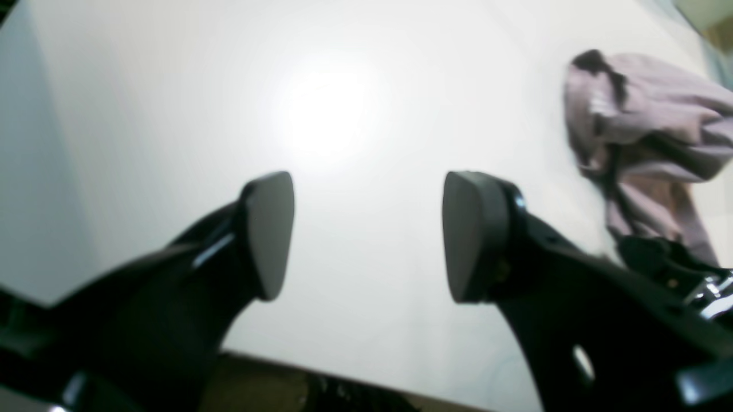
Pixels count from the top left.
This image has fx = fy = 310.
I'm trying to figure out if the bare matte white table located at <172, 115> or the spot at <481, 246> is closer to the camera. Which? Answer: spot at <481, 246>
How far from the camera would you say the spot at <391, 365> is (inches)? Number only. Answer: 10.1
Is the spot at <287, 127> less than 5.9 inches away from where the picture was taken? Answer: No
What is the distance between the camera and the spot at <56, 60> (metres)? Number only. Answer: 0.210
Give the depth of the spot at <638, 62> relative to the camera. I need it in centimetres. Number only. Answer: 39.9
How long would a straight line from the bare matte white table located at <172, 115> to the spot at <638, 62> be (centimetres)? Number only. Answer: 53.6
